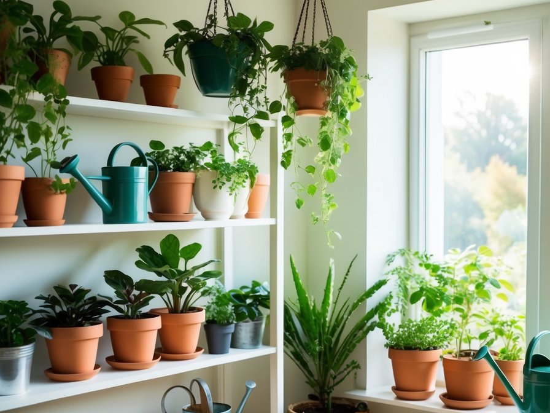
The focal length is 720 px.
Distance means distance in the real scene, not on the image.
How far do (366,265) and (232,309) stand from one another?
69cm

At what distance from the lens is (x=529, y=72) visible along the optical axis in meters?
2.96

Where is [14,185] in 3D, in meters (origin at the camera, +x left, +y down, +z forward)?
(0.70, -0.06, 2.00)

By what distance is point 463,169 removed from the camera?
3.19 meters

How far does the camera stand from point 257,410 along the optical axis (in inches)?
123

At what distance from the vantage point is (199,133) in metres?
2.87

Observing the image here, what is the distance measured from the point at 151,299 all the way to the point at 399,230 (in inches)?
50.1

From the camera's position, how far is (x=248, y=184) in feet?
8.43

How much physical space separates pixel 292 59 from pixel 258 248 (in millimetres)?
884

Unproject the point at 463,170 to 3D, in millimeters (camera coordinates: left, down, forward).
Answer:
(-842, -160, 3189)

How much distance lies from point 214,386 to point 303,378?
1.55 ft

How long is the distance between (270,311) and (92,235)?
2.34 ft

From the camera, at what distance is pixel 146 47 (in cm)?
268

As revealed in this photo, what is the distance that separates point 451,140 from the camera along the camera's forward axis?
3224mm

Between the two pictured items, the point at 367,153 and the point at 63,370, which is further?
the point at 367,153

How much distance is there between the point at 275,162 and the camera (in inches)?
106

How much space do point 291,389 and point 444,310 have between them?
758 mm

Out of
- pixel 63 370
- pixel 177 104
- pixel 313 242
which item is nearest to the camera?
pixel 63 370

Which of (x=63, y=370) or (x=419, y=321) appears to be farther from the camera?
(x=419, y=321)

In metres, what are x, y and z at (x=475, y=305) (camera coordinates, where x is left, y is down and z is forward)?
(-0.86, 0.43, 3.06)

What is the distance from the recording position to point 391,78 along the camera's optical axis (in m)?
3.20

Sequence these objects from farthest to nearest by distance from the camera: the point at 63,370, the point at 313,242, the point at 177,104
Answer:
the point at 313,242
the point at 177,104
the point at 63,370
